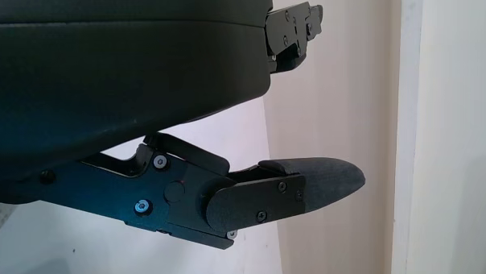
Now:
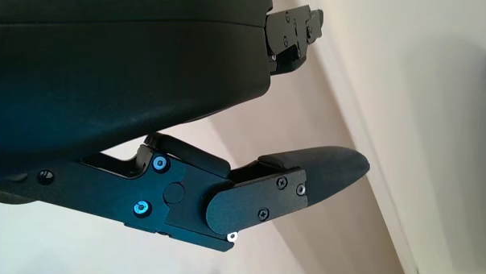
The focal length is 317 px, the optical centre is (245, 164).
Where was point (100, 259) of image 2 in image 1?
[139, 250]
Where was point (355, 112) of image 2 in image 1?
[408, 186]
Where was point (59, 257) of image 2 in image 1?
[105, 234]
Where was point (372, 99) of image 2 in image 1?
[429, 180]
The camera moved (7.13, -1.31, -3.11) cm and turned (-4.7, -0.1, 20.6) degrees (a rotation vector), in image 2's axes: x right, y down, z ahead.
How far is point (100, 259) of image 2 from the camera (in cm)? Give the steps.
In image 1: (139, 250)
Lens distortion: small
With the camera's turn undone = (139, 250) rotated by (4.7, 0.1, -20.6) degrees = (174, 254)
Shift in x = 174 - 100 = 74 px
Pixels from centre = 174 - 245 = -71 px
Depth = (focal length * move right - pixels from centre * move ahead) / shift = (317 * 7.13 - (-71) * (-3.11)) / 74 = (2260.21 - 220.81) / 74 = 2039.4 / 74 = 27.6 cm
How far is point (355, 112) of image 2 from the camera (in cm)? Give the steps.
In image 1: (408, 186)
Lens distortion: small
With the camera's turn undone = (408, 186) rotated by (4.7, 0.1, -20.6) degrees = (402, 101)
Shift in x = 402 - 355 = 47 px
Pixels from centre = 402 - 245 = 157 px
Depth = (focal length * move right - pixels from centre * move ahead) / shift = (317 * 7.13 - 157 * (-3.11)) / 47 = (2260.21 - (-488.27)) / 47 = 2748.48 / 47 = 58.5 cm
